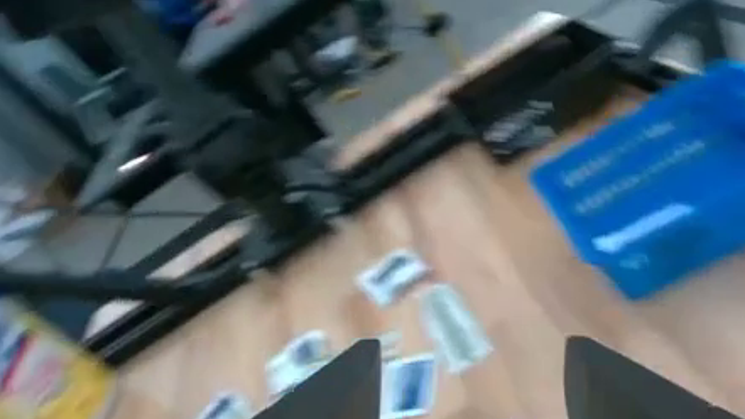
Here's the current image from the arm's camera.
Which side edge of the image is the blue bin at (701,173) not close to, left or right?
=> left
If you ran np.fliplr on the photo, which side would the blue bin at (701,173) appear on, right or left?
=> left
